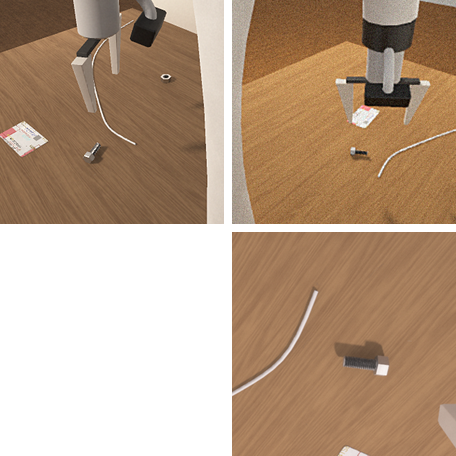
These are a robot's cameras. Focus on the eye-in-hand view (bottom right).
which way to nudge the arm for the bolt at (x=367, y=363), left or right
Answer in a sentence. Relative to the gripper, the bolt at (x=367, y=363) is on the right.
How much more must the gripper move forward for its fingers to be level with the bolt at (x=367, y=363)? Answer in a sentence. Projected onto the approach axis, the distance from the fingertips to the bolt at (x=367, y=363) comes to 98 millimeters.
